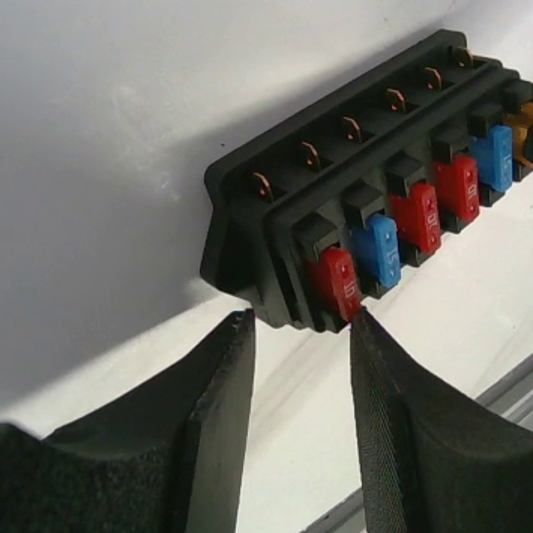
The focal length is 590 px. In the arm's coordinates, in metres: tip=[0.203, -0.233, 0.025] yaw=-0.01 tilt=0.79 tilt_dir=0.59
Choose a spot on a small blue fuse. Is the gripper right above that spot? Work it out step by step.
Small blue fuse: pixel (373, 242)
Spot straight below the gripper: (277, 316)
Error right in the image ~ 0.015 m
Error up in the image ~ 0.023 m
Image right, in the arm's axes = (cos(yaw), sin(yaw)) = (cos(-0.01), sin(-0.01)) = (1.000, -0.010)
Image up, in the arm's axes = (-sin(yaw), cos(yaw)) = (0.010, 1.000)
Move = error right * image right + error up * image up = 0.015 * (1.000, -0.010) + 0.023 * (0.010, 1.000) = (0.015, 0.023) m
Target = tip + move = (0.203, -0.233) + (0.015, 0.023) = (0.218, -0.210) m
Length of the move = sqrt(0.015**2 + 0.023**2) = 0.027 m
Lined up (within 0.02 m)? 0.027 >= 0.02, so no
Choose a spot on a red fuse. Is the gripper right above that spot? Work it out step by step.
Red fuse: pixel (416, 212)
Spot straight below the gripper: (277, 316)
Error right in the image ~ 0.030 m
Error up in the image ~ 0.026 m
Image right, in the arm's axes = (cos(yaw), sin(yaw)) = (cos(-0.01), sin(-0.01)) = (1.000, -0.010)
Image up, in the arm's axes = (-sin(yaw), cos(yaw)) = (0.010, 1.000)
Move = error right * image right + error up * image up = 0.030 * (1.000, -0.010) + 0.026 * (0.010, 1.000) = (0.030, 0.026) m
Target = tip + move = (0.203, -0.233) + (0.030, 0.026) = (0.233, -0.207) m
Length of the move = sqrt(0.030**2 + 0.026**2) = 0.040 m
Lined up (within 0.02 m)? 0.040 >= 0.02, so no
